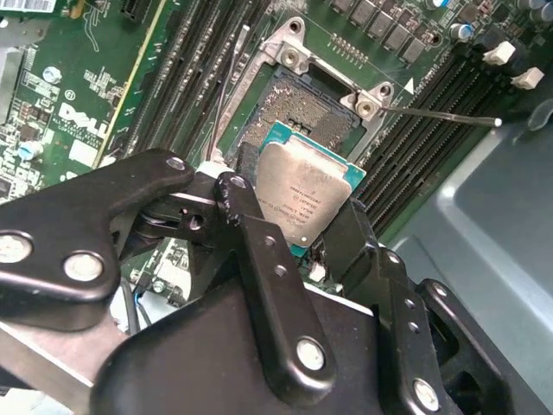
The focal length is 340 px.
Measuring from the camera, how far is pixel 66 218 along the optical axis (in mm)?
66

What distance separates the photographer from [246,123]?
18.4 cm

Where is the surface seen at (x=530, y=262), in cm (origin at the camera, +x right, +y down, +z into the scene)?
(10.5, 2.3, 13.9)

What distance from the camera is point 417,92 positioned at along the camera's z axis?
0.180 metres

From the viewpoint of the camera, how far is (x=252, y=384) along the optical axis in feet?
0.191

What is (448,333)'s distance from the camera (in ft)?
0.333

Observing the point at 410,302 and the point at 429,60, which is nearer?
the point at 410,302

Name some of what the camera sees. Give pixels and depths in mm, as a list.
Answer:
- open motherboard socket [298, 98]: 178 mm
- thin release lever [441, 115]: 134 mm
- cpu [307, 194]: 145 mm

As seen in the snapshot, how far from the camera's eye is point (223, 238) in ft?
0.313

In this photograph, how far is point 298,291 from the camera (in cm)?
7.5

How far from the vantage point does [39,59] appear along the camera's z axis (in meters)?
0.170

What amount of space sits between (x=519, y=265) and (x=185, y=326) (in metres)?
0.144

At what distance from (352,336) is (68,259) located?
0.203 feet

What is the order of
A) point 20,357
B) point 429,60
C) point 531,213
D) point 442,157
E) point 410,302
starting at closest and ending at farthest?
point 20,357 < point 410,302 < point 531,213 < point 429,60 < point 442,157

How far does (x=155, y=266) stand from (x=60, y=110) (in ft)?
0.360

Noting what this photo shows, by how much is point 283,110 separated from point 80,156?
11.8 centimetres

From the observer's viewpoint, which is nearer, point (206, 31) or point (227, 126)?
point (206, 31)

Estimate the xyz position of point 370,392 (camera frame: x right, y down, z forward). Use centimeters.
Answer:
(1.9, 3.8, 6.9)
